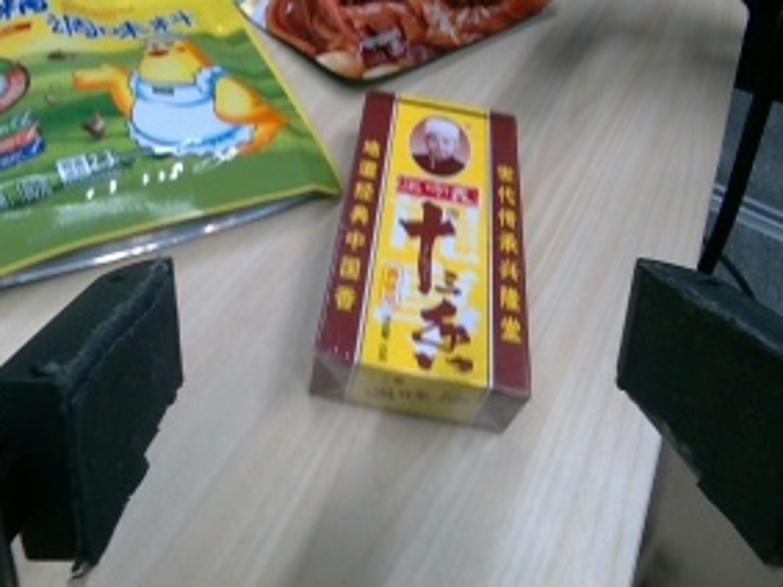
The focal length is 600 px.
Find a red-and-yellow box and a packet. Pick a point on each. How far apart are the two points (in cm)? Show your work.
Red-and-yellow box: pixel (424, 322), depth ≈ 16.8 cm
Packet: pixel (98, 134), depth ≈ 19.9 cm
Offset in the image plane ≈ 12.0 cm
Depth offset = 19.9 − 16.8 = 3.1 cm
Distance = √(offset in the image plane² + depth offset²) = √(12.0² + 3.1²) = 12.4 cm
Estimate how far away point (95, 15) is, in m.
0.258
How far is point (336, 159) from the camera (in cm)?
23.9
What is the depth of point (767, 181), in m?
1.305
